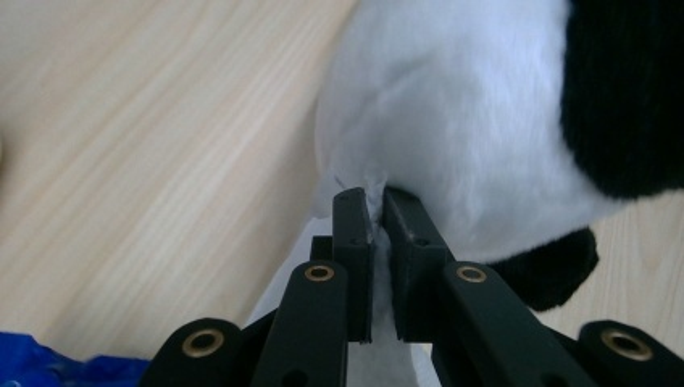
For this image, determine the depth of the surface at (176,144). Around 19.5 centimetres.
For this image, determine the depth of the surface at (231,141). Around 19.7 centimetres.
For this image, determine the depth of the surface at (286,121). Around 20.3 centimetres.
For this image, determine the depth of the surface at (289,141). Around 19.9 centimetres.
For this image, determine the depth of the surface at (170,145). Around 19.5 centimetres.
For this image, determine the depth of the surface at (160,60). Around 21.6 centimetres.
